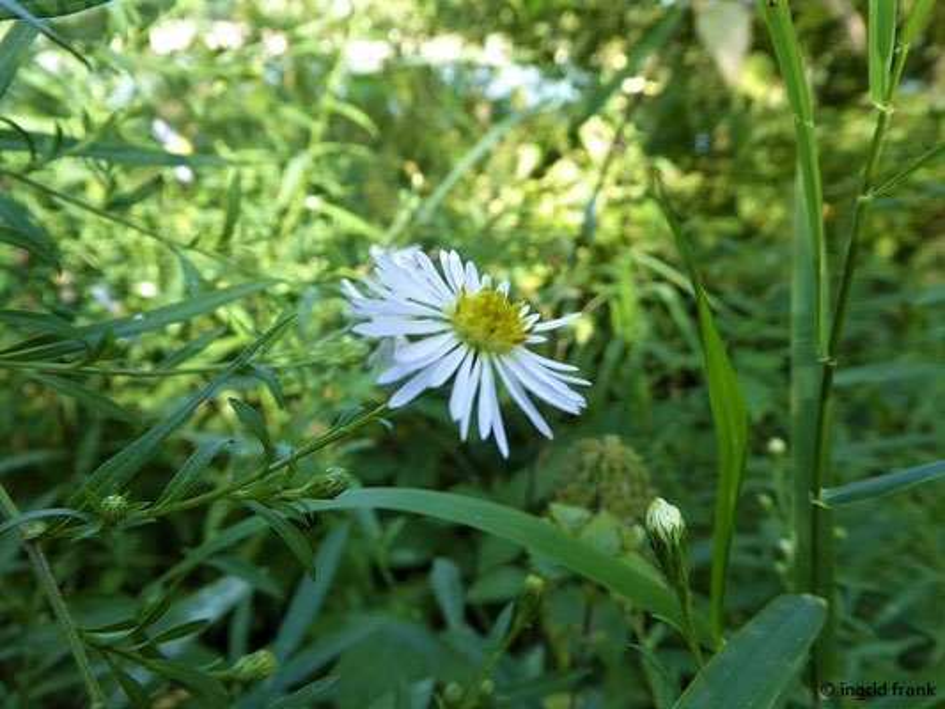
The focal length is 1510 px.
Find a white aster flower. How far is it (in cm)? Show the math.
Position in the image: (461, 339)
Opposite edges: (344, 282), (577, 413)
Size in the image = √((577 - 344)² + (413 - 282)²) = 267 px
Actual size ≈ 3.2 cm
Distance = focal length · actual size / size in the image = 1510 · 3.2 / 267 = 18.1 cm
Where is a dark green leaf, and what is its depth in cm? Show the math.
Position in the image: (164, 429)
Opposite edges: (73, 498), (286, 321)
Size in the image = √((286 - 73)² + (498 - 321)²) = 277 px
Actual size ≈ 3.2 cm
Distance = focal length · actual size / size in the image = 1510 · 3.2 / 277 = 17.4 cm
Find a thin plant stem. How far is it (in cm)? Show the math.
Position in the image: (825, 401)
Opposite edges: (814, 693), (899, 50)
Size in the image = √((899 - 814)² + (693 - 50)²) = 649 px
Actual size ≈ 8.8 cm
Distance = focal length · actual size / size in the image = 1510 · 8.8 / 649 = 20.5 cm
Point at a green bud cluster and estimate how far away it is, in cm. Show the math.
Position in the image: (605, 479)
Opposite edges: (561, 459), (649, 498)
Size in the image = √((649 - 561)² + (498 - 459)²) = 96 px
Actual size ≈ 1.6 cm
Distance = focal length · actual size / size in the image = 1510 · 1.6 / 96 = 25.2 cm
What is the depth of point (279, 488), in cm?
17.1
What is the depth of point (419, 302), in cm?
18.0
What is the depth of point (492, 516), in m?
0.194
